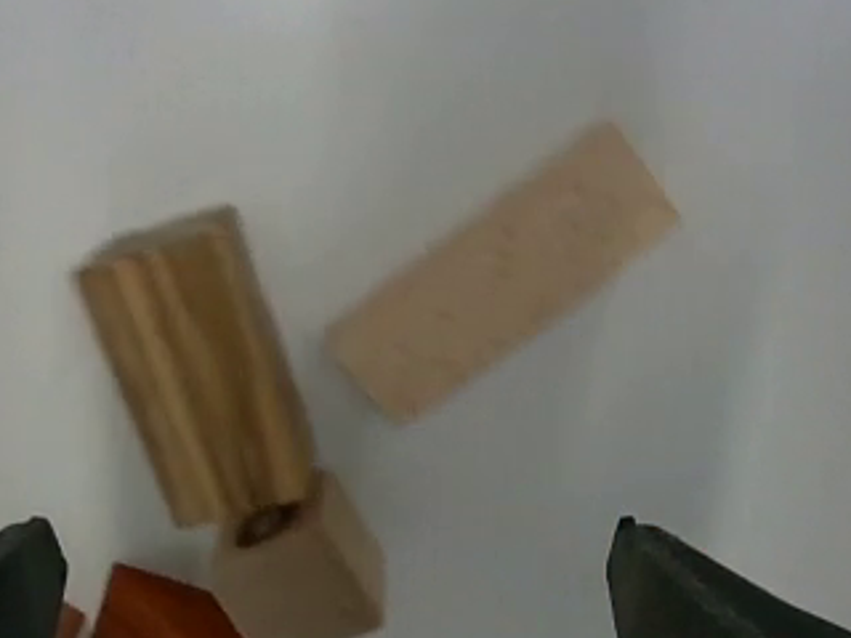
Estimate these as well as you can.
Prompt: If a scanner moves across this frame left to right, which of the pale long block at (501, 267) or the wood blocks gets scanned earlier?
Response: the wood blocks

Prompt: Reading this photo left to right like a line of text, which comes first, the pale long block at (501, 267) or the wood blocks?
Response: the wood blocks

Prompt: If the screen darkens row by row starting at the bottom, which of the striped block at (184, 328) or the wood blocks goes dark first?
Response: the wood blocks

